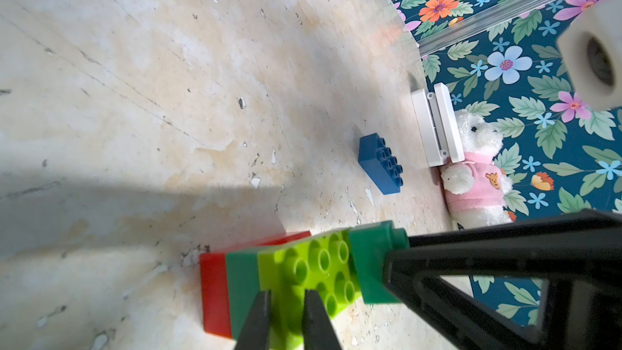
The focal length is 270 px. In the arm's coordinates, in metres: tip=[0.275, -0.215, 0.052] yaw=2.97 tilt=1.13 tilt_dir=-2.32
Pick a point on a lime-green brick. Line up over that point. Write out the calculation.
Lime-green brick: at (311, 271)
Spot straight below the gripper: (289, 304)
Gap right in the image ≈ 0.001 m
Gap up in the image ≈ 0.010 m
Image right, in the arm's axes = (cos(yaw), sin(yaw)) = (cos(2.97), sin(2.97)) = (-0.985, 0.171)
Image up, in the arm's axes = (-sin(yaw), cos(yaw)) = (-0.171, -0.985)
Move = gap right * image right + gap up * image up = 0.001 * (-0.985, 0.171) + 0.010 * (-0.171, -0.985) = (-0.003, -0.010) m
Goal = tip + move = (0.275, -0.215) + (-0.003, -0.010) = (0.272, -0.225) m
Distance to move = sqrt((-0.003)^2 + (-0.010)^2) = 0.010 m
Lined up already (within 0.02 m)? 0.010 < 0.02, so yes
